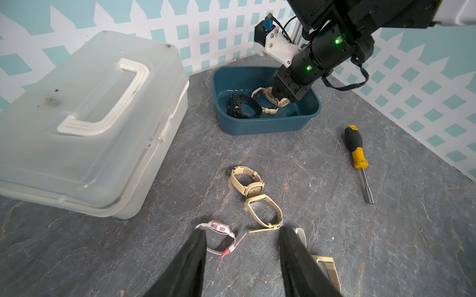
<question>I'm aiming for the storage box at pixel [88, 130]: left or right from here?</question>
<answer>left</answer>
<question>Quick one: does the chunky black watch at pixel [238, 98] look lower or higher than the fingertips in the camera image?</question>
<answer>higher</answer>
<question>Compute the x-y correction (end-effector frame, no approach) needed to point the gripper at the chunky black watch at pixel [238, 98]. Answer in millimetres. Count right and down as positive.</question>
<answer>[-3, -5]</answer>
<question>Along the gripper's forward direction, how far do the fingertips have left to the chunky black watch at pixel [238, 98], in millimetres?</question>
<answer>318</answer>
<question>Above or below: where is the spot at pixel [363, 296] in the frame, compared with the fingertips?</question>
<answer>below</answer>
